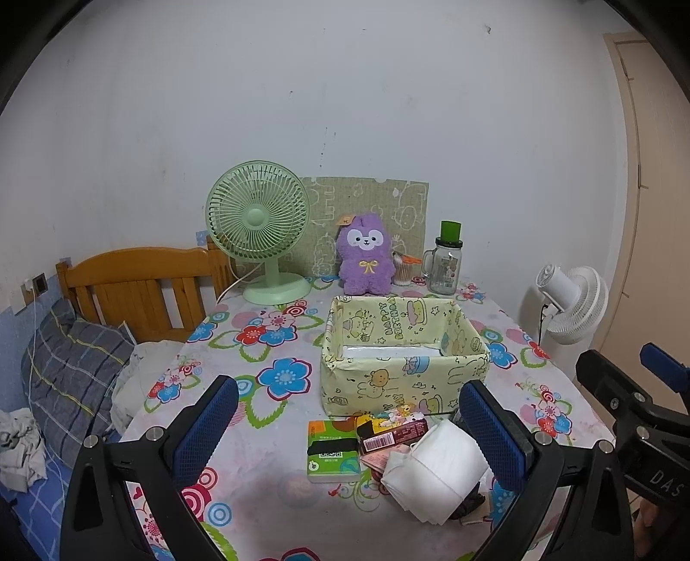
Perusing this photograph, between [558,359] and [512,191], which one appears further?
[558,359]

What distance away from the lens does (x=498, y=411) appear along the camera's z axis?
0.076m

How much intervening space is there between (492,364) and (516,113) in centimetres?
79.0

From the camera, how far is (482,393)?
0.290ft

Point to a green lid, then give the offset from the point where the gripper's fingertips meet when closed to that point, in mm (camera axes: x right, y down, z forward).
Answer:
(450,231), offset (253, -208, 472)

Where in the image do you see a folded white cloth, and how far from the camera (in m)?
(436, 471), 0.183 m

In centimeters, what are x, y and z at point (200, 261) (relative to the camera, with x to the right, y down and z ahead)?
(-43.5, -11.9, 69.2)

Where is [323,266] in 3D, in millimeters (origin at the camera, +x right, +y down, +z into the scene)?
(-71, -103, 766)

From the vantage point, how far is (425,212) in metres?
0.710

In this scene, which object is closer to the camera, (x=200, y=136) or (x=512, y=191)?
(x=200, y=136)

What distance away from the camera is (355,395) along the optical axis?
28.4 cm

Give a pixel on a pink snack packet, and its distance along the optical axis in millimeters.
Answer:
(392, 436), 244 millimeters

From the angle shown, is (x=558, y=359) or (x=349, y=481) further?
(x=558, y=359)

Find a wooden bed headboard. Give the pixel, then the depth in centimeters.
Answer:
(137, 285), 70.7 centimeters

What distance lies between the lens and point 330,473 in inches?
8.64

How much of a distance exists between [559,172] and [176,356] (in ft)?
4.056

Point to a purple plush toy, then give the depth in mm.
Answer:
(367, 258), 635 mm

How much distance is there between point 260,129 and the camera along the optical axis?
0.582m

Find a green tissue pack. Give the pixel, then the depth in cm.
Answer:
(331, 448), 24.6 cm

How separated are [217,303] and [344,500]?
21.32 inches

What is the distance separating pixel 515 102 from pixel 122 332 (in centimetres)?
158.9

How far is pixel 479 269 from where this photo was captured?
0.789 m

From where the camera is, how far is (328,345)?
0.975ft
